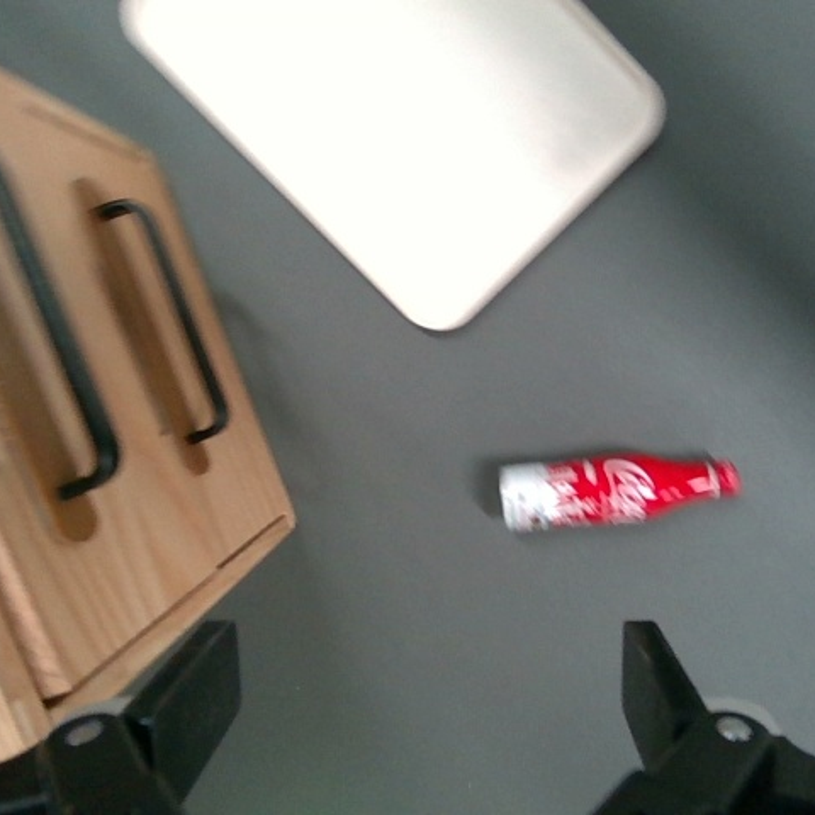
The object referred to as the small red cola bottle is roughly 19 cm long.
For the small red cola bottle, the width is 5 cm.
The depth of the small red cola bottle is 52 cm.
